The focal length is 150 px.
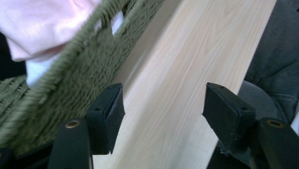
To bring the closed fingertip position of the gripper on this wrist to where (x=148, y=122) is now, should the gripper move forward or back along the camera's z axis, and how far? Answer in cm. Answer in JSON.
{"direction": "forward", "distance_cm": 9.1}

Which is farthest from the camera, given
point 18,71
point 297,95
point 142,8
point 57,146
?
point 297,95

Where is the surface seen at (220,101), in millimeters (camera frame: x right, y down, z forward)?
(38, 9, 82)

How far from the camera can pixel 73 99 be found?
0.13m

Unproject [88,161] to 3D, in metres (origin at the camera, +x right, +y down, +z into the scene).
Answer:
(-0.020, 0.025, 0.049)

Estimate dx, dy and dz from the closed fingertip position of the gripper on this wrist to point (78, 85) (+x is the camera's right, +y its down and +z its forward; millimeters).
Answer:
(-67, -7, 9)

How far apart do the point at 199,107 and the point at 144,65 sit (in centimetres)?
9.9

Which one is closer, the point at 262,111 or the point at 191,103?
the point at 191,103

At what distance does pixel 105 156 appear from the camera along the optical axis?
0.619 feet

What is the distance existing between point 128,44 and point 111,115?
0.416 feet

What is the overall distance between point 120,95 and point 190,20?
0.683ft

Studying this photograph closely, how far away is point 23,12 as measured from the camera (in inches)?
6.34

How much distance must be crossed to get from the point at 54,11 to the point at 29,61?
63mm

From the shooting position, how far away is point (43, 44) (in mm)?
164

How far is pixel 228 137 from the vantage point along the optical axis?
0.247ft

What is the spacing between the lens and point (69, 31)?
0.18 metres

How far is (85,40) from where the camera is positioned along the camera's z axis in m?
0.10

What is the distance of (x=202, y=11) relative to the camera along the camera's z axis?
0.833ft

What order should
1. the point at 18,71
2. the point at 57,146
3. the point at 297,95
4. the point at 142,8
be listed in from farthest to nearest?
1. the point at 297,95
2. the point at 18,71
3. the point at 142,8
4. the point at 57,146

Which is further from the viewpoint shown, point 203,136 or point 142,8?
point 203,136

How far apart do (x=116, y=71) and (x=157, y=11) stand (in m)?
0.12

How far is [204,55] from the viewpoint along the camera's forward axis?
237mm

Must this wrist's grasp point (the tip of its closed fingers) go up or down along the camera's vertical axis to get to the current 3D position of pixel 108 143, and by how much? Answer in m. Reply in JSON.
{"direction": "down", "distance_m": 0.020}

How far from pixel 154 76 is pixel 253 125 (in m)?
0.16

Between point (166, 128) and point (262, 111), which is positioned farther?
point (262, 111)

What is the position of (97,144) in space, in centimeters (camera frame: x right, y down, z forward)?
(-2.4, 2.8, 7.1)

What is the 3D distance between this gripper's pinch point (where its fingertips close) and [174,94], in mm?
107
